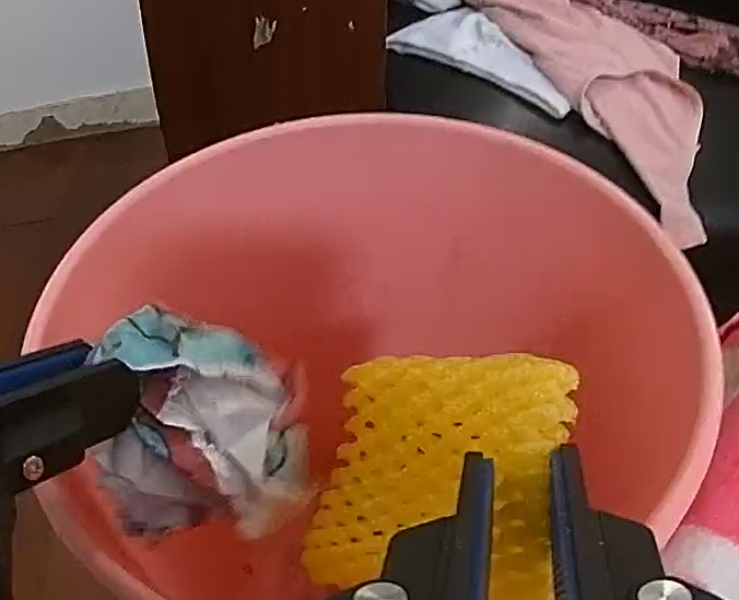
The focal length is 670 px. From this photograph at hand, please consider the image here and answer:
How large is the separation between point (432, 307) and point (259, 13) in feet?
0.851

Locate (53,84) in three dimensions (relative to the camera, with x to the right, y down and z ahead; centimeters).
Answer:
(-68.0, -43.2, 124.8)

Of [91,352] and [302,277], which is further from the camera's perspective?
[302,277]

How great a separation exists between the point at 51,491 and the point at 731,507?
0.188 metres

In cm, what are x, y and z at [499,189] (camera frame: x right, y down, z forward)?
(5.3, -4.6, 27.5)

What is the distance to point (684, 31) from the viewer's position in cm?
69.6

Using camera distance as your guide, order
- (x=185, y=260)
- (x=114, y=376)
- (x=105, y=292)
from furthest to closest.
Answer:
(x=185, y=260) → (x=105, y=292) → (x=114, y=376)

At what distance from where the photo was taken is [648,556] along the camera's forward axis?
8.5 cm

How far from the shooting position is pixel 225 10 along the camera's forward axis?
0.437 metres

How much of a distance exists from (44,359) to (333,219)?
17.3cm

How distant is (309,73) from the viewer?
1.555 ft

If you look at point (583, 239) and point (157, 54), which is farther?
point (157, 54)

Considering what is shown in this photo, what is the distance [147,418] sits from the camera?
15.8 cm

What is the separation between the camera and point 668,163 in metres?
0.540

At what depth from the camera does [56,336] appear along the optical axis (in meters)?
0.209

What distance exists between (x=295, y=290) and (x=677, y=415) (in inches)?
7.36

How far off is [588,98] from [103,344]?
0.521m

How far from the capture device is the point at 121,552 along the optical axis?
0.165 metres

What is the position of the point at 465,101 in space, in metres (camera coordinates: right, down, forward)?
(0.084, -0.183, 0.597)

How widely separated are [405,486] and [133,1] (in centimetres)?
125.1

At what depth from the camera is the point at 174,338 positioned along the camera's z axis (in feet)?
0.541

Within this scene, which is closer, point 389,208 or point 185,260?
point 185,260

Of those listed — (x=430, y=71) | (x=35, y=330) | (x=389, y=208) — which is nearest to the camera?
(x=35, y=330)
